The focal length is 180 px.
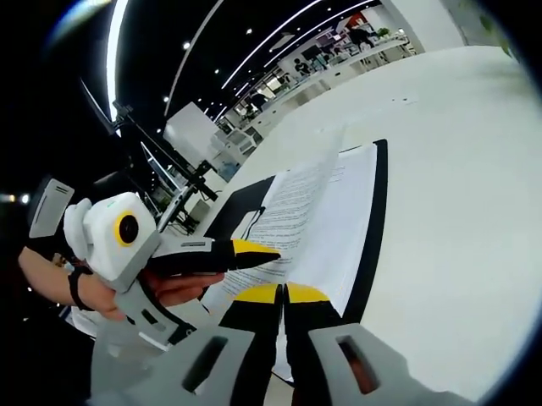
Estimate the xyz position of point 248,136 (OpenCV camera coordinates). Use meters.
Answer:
(-0.535, -1.289, 3.068)

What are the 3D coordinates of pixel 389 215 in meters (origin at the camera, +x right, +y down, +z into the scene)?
(0.109, 0.008, 0.150)

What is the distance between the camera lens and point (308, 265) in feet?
0.557

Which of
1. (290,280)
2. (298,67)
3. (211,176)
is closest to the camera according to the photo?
(290,280)

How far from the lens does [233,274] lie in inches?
9.76

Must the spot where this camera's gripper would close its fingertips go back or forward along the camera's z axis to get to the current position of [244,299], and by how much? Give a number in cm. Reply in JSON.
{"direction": "back", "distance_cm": 4.5}

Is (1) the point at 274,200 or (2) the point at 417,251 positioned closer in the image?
(2) the point at 417,251

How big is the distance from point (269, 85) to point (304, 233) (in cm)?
599.8

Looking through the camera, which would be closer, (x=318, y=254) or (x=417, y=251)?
(x=417, y=251)

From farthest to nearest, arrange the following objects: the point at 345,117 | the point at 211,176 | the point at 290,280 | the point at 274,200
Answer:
1. the point at 211,176
2. the point at 345,117
3. the point at 274,200
4. the point at 290,280

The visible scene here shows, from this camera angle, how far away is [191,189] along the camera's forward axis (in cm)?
62.4

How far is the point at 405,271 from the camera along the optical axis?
0.350 ft

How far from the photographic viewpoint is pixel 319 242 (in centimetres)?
18.2

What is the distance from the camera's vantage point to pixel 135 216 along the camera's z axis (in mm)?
107

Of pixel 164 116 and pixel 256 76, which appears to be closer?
pixel 164 116

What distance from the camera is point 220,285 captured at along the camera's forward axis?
0.252 metres

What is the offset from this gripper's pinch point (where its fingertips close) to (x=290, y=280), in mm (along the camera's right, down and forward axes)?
(8, 13, 46)

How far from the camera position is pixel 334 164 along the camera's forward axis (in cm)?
26.4

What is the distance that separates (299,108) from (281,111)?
1.660 metres

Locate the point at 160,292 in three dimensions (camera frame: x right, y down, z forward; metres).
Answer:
(-0.129, 0.094, 0.150)

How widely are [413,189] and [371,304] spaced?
119 mm

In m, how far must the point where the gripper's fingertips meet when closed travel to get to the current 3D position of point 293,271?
0.054

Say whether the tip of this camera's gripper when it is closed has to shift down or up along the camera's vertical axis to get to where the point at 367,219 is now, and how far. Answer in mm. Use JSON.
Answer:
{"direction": "up", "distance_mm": 50}

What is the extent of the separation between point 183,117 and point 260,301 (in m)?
5.277

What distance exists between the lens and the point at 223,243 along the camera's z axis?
17.1cm

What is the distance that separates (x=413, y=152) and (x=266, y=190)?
12.04 inches

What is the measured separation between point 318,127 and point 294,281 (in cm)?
43.7
